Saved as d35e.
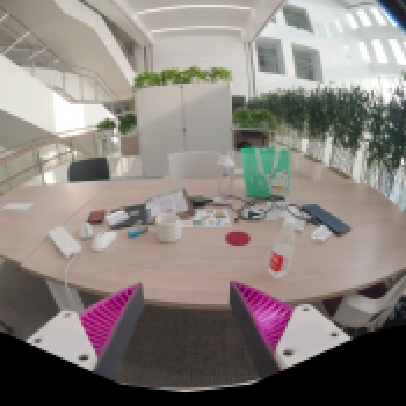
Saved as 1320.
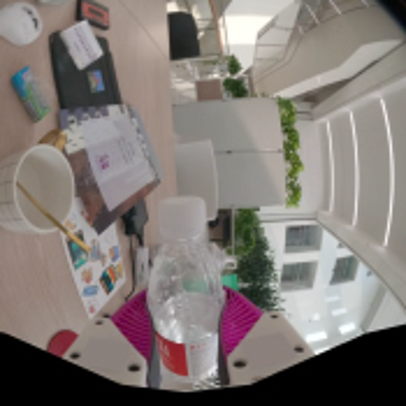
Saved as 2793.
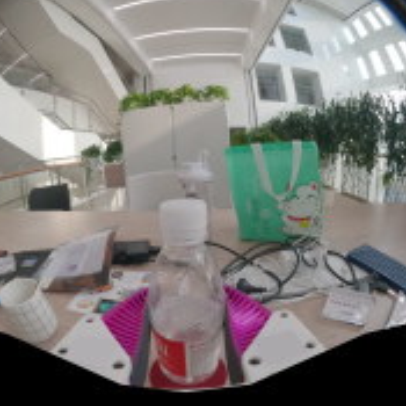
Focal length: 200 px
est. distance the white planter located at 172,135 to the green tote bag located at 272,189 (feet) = 8
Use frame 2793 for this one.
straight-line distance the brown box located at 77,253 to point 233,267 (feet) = 1
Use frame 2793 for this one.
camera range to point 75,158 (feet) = 14
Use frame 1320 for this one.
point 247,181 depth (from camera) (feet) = 9
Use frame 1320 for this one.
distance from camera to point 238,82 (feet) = 9
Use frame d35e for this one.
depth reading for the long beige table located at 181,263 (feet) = 2
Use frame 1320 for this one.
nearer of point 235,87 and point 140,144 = point 140,144
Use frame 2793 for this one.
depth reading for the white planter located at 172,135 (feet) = 9
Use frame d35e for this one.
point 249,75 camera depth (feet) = 20
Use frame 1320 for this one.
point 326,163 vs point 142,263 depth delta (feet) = 20
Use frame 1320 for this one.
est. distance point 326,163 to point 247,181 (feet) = 19
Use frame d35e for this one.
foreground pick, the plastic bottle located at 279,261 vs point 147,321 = plastic bottle located at 279,261
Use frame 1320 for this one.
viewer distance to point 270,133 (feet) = 8
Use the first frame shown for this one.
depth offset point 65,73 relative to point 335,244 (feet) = 9
